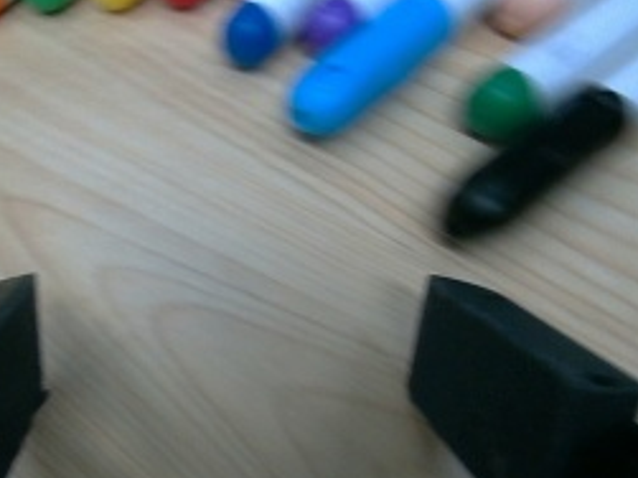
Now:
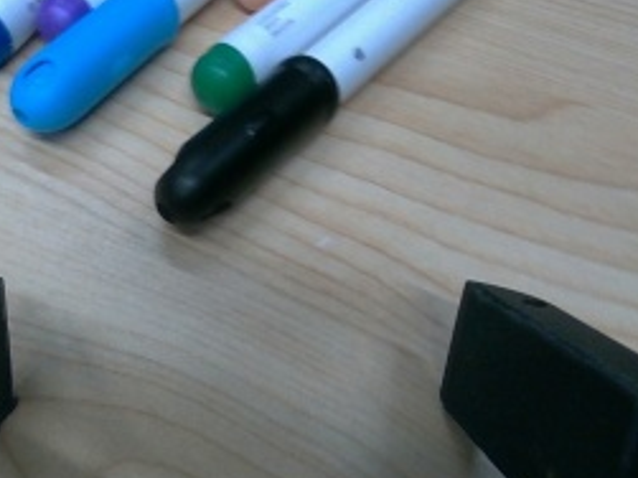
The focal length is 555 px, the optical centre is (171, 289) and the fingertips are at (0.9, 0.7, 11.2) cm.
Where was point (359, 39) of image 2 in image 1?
out of view
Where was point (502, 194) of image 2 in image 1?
out of view
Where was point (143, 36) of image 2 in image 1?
[414, 53]
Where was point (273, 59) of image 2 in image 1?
[567, 90]
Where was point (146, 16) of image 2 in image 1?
[419, 33]
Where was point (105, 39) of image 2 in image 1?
[381, 51]
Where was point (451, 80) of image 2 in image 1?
out of view
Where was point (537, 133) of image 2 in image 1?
out of view
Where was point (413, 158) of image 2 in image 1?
out of view
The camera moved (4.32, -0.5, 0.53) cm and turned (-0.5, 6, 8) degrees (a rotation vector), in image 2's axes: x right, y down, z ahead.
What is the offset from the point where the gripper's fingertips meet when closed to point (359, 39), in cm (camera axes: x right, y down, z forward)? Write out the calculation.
In image 1: out of view, so can't triangulate
Depth by eye ≈ 12.5 cm
Right of the camera = (x - centre x) · depth / focal length = (359 - 171) · 12.5 / 555 = 4.2 cm
Down from the camera = (y - centre y) · depth / focal length = (39 - 289) · 12.5 / 555 = -5.6 cm
From the fingertips = (right, down, depth) - fingertips = (4.2, -5.6, 12.5) - (0.9, 0.7, 11.2) = (3.3, -6.3, 1.3) cm
Between the fingers? no
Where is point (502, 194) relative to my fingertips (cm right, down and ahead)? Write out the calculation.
In image 1: out of view, so can't triangulate
Depth by eye ≈ 12.2 cm
Right of the camera = (x - centre x) · depth / focal length = (502 - 171) · 12.2 / 555 = 7.3 cm
Down from the camera = (y - centre y) · depth / focal length = (194 - 289) · 12.2 / 555 = -2.1 cm
From the fingertips = (right, down, depth) - fingertips = (7.3, -2.1, 12.2) - (0.9, 0.7, 11.2) = (6.4, -2.8, 1.0) cm
Between the fingers? no
